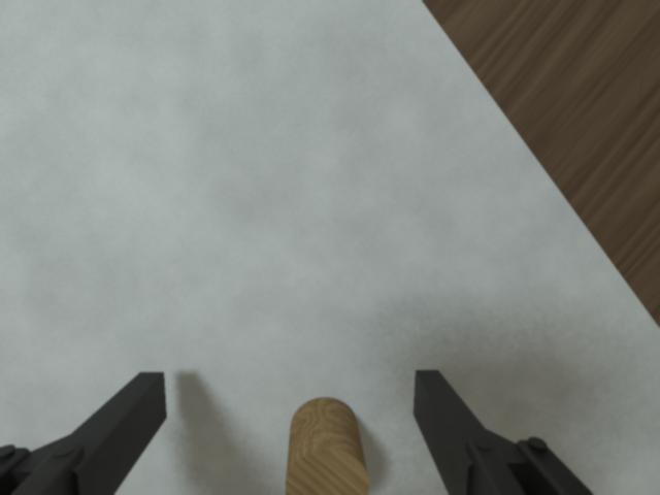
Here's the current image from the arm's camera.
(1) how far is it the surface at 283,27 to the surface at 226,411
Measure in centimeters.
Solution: 16.7
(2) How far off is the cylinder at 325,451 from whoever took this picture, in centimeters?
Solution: 12.9
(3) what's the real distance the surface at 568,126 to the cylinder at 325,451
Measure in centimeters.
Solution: 16.7
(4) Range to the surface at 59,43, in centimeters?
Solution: 13.2
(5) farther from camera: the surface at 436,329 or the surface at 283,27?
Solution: surface at 436,329
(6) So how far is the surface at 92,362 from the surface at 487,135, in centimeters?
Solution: 19.8
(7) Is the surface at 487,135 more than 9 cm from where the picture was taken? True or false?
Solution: true
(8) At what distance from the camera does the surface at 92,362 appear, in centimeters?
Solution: 15.3
